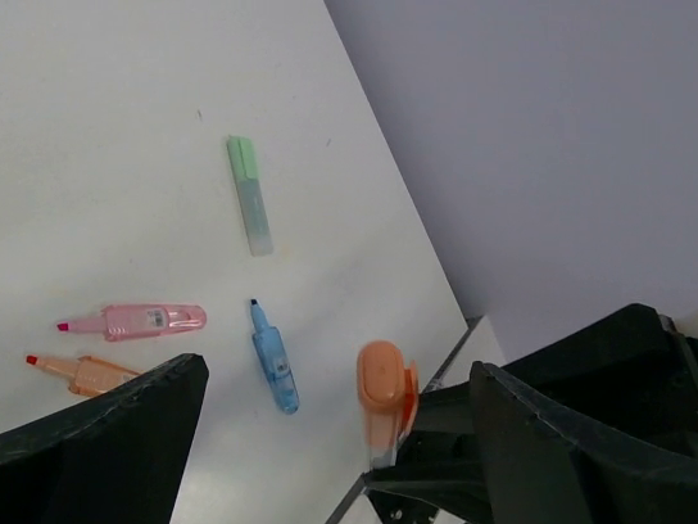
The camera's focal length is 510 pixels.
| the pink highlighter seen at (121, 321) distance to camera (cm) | 37 |
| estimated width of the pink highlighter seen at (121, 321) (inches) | 1 |
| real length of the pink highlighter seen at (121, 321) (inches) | 4 |
